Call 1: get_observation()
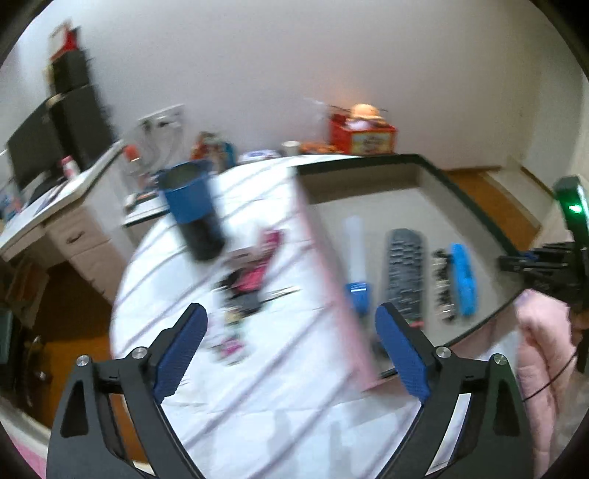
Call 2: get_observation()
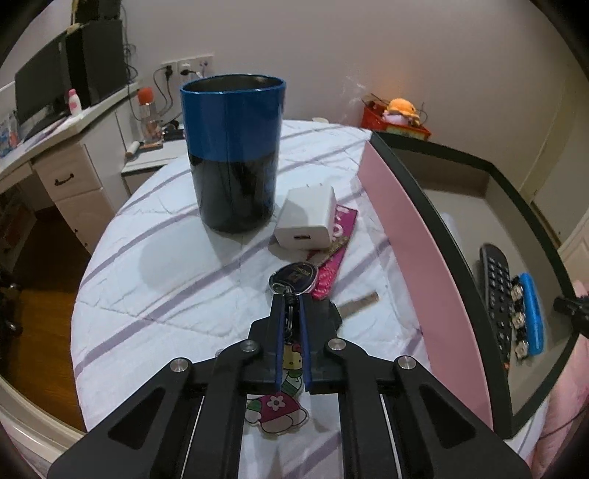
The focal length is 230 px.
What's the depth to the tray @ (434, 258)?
0.13 metres
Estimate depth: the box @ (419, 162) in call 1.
0.34 metres
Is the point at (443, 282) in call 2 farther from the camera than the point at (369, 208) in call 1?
nope
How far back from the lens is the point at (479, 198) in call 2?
0.26 metres
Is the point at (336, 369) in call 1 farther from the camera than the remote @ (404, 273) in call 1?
nope
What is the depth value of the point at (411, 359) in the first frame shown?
0.07 metres
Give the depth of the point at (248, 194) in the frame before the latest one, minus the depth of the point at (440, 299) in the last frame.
0.25 metres
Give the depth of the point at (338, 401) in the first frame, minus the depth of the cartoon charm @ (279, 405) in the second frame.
0.06 metres
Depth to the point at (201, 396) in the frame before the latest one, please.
0.16 metres
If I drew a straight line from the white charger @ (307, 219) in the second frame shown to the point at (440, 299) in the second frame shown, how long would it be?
0.11 metres
